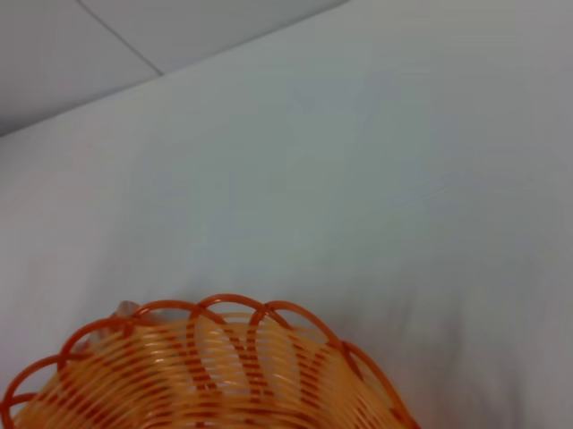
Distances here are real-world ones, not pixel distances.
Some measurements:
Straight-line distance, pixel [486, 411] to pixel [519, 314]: 38 mm.
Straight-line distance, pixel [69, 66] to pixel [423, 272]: 455 mm.
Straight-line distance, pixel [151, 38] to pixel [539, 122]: 346 mm.
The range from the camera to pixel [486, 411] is 196 mm.
